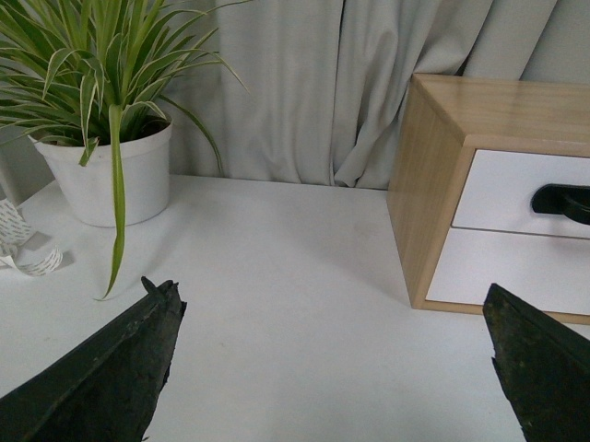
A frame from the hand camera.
Please say if the striped-leaf plant at (93, 64) is on the left or right of the tool.
(a) left
(b) right
-> a
67 centimeters forward along the gripper axis — would that still leave it short of the striped-leaf plant at (93, 64)?
(a) No
(b) Yes
-> a
Measure how far the striped-leaf plant at (93, 64) sits above or below the gripper's centerline in the wrist view.
(a) 3.1 centimeters up
(b) 3.1 centimeters down
-> a
